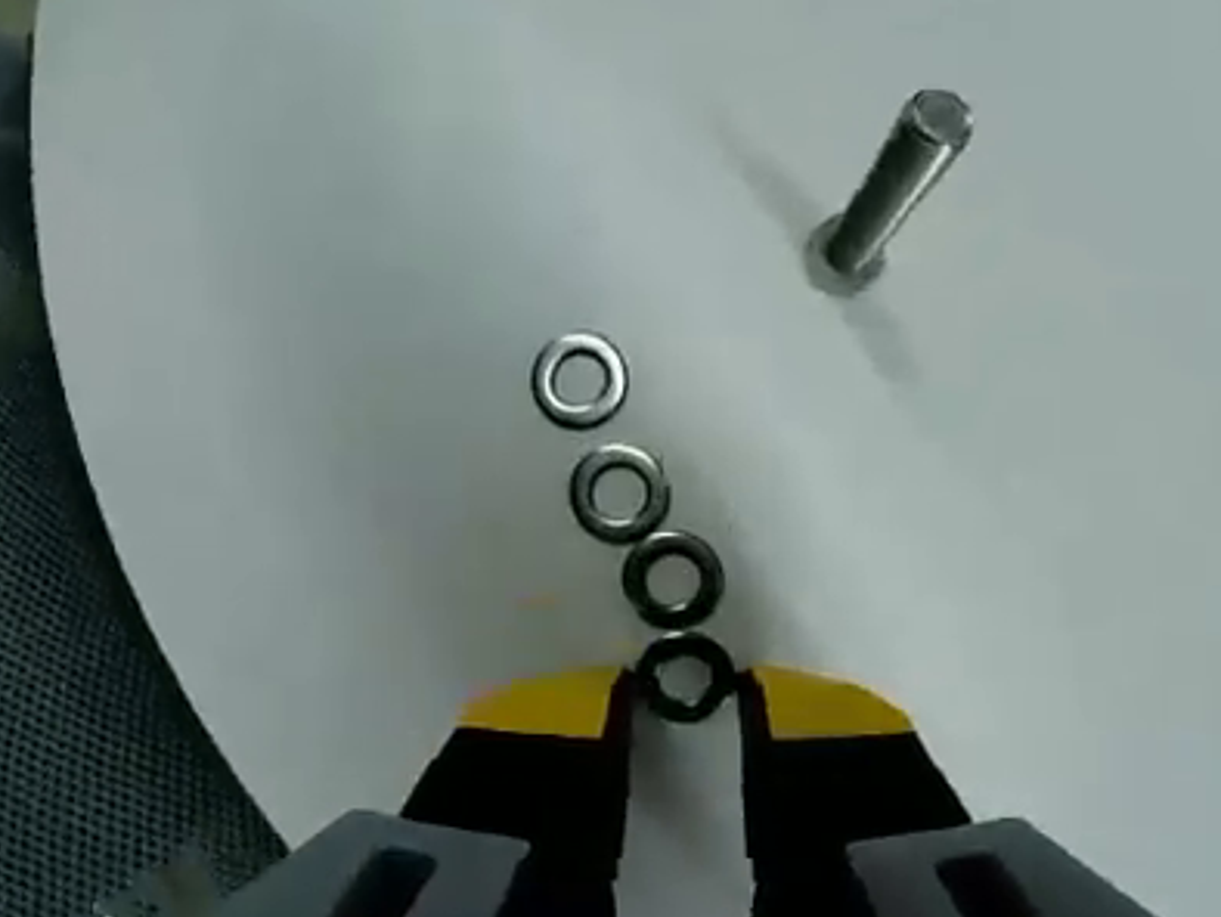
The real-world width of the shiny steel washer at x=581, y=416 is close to 0.7 in.
